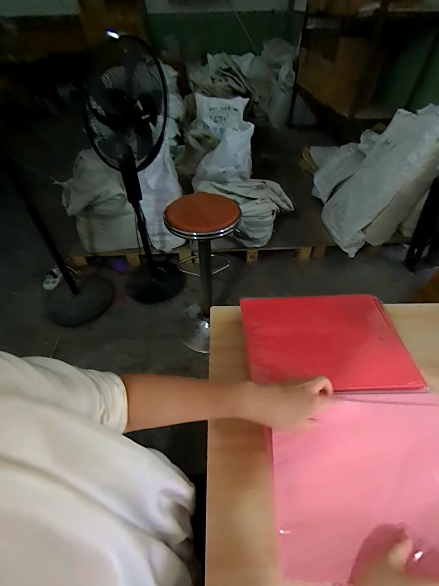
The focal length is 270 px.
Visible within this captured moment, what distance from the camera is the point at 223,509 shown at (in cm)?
38.8

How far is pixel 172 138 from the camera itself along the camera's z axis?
247.9 cm

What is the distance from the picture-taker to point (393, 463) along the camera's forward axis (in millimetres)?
387

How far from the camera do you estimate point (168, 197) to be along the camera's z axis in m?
1.817

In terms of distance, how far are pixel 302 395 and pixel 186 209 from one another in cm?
89.4

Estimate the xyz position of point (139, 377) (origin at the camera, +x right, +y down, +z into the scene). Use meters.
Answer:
(-0.125, 0.131, 0.423)

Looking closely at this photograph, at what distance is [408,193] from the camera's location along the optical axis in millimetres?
1732

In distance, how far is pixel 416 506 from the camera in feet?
1.157

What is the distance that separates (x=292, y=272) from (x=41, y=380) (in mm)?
1931

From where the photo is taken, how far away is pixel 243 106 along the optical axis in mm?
2252

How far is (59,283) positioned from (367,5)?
2.869 m

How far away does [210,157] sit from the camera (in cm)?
181.1

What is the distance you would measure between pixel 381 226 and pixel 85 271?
2.109m

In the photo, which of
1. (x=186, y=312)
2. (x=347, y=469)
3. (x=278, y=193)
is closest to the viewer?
(x=347, y=469)

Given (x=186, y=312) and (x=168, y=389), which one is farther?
(x=186, y=312)

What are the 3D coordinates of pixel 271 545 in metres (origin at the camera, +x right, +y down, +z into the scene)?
(0.070, 0.339, 0.365)

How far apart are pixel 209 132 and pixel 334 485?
2404 millimetres

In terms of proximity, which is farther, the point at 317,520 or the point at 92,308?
the point at 92,308

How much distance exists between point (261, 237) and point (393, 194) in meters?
0.835

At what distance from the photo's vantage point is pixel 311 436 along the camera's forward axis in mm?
412

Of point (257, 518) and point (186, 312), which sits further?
point (186, 312)

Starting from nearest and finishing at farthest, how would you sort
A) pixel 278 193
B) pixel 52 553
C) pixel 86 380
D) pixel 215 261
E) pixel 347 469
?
pixel 52 553
pixel 86 380
pixel 347 469
pixel 215 261
pixel 278 193

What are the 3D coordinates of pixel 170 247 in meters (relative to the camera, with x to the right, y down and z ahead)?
(-0.348, -0.320, 1.912)
